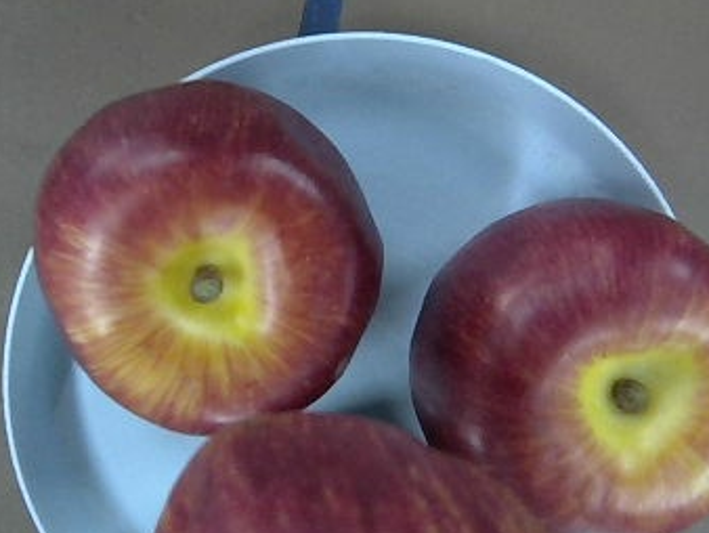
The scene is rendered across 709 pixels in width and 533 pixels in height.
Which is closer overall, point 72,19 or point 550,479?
point 550,479

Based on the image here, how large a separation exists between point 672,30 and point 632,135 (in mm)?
29

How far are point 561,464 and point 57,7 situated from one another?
0.552ft

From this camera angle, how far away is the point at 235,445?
143 millimetres

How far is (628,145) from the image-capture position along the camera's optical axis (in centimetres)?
27.0

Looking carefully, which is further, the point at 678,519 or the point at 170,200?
the point at 678,519

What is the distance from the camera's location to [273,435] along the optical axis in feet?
0.474

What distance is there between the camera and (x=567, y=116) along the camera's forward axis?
0.828 feet

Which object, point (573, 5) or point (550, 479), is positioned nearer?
point (550, 479)

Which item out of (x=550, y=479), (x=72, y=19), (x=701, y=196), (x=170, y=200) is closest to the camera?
(x=170, y=200)

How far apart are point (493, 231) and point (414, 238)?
0.039 meters

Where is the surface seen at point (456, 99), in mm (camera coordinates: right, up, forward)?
(26, 43, 254)

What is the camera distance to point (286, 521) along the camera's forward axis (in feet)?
0.408

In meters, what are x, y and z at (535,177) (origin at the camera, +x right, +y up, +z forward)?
(0.048, 0.024, 0.263)

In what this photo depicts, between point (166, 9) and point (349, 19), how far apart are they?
48mm

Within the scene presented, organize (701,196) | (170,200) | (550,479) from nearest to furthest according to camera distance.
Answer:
1. (170,200)
2. (550,479)
3. (701,196)

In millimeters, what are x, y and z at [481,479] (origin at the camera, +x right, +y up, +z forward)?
(18, -31, 146)

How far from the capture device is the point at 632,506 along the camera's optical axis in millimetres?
209

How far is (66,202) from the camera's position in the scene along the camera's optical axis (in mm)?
189

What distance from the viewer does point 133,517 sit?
270mm

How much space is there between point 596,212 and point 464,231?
0.169ft

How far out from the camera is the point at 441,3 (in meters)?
0.259

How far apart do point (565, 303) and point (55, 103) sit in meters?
0.141
